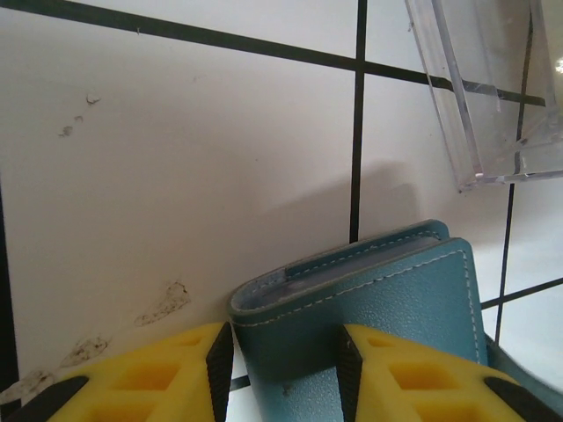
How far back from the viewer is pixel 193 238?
95 millimetres

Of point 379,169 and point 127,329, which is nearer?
point 127,329

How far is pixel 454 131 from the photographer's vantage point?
5.60 inches

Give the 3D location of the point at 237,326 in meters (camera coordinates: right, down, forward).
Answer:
(-0.011, 0.029, 0.087)

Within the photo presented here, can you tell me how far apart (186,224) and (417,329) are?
7.3 centimetres

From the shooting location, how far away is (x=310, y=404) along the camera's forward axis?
9.4 cm

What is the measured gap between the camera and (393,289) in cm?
9.6

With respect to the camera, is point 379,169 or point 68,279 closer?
point 68,279

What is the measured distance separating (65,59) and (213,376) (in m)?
0.076

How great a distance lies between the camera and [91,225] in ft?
0.270

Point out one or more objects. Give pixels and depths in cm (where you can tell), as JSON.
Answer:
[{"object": "card holder", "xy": [396, 308], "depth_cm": 9.8}, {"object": "clear tray", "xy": [497, 88]}]

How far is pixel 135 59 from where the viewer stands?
83 millimetres

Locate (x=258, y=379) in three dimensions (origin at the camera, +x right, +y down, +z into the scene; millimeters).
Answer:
(-6, 43, 90)

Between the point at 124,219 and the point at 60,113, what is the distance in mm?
27

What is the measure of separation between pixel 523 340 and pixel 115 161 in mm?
224

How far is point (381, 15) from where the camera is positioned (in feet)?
0.383

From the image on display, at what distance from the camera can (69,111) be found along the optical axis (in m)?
0.078
